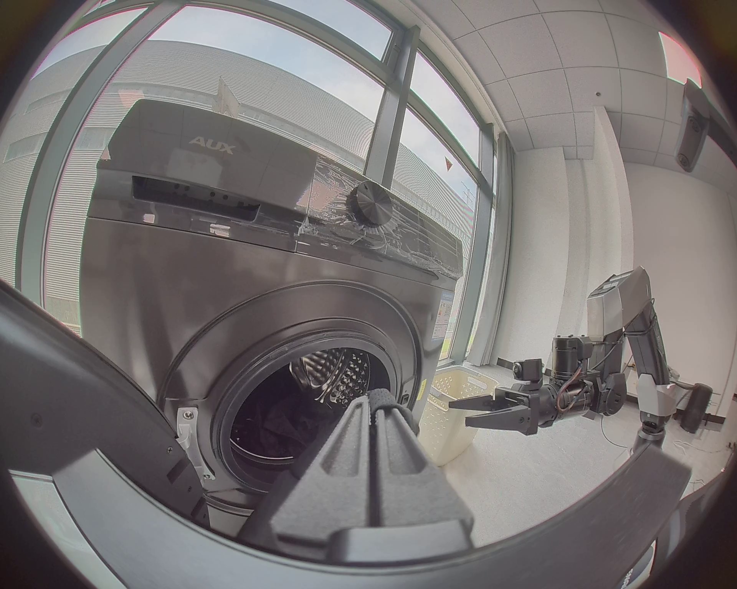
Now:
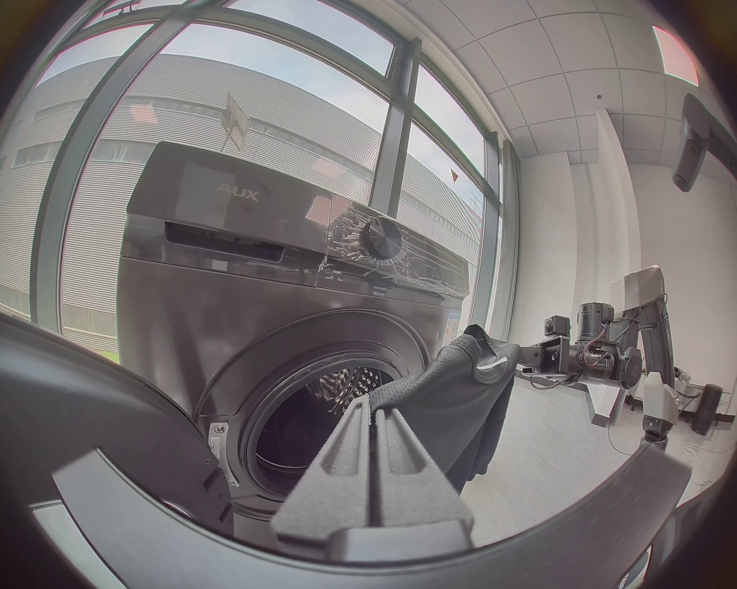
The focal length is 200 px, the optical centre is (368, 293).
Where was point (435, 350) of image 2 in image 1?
[427, 333]
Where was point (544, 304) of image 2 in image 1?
[533, 299]
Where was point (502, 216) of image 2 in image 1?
[495, 208]
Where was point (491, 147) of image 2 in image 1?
[486, 138]
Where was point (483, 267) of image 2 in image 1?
[474, 260]
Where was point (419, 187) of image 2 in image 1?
[412, 178]
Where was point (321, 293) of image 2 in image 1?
[303, 260]
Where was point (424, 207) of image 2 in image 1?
[417, 195]
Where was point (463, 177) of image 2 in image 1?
[457, 166]
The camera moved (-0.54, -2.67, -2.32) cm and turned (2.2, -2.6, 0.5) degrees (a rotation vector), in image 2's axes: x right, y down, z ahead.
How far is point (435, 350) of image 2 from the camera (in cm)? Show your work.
Match in image 1: (427, 333)
Lens distortion: small
With the camera's turn undone = (427, 333) rotated by (-2.2, 2.6, -0.5) degrees = (438, 341)
Shift in y = 341 - 350 = -9 px, too small to triangulate
Depth: about 40.5 cm
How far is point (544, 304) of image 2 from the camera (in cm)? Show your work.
Match in image 1: (533, 299)
Lens distortion: too large to triangulate
Depth: about 175.3 cm
